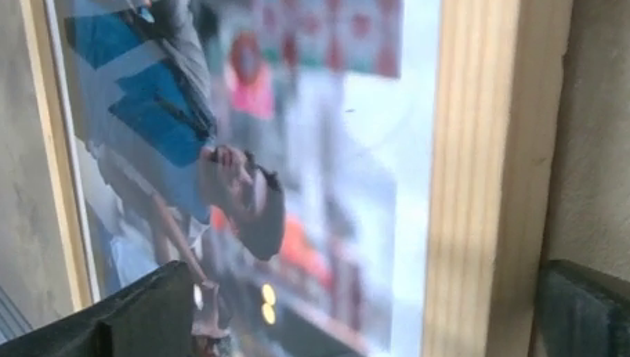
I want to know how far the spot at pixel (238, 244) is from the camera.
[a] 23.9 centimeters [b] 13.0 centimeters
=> a
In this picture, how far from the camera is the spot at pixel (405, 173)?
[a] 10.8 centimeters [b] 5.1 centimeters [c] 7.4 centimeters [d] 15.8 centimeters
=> d
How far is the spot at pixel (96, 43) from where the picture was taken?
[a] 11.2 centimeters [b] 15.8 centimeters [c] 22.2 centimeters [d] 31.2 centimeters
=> d
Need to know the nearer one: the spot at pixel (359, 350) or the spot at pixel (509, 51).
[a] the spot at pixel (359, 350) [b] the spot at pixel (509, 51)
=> b
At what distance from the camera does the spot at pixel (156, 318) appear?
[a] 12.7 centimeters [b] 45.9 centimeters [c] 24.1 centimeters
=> a
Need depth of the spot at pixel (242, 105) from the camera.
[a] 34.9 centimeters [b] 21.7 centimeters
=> b
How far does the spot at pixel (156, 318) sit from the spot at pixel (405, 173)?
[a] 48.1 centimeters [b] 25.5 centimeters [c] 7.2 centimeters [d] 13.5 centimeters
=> c
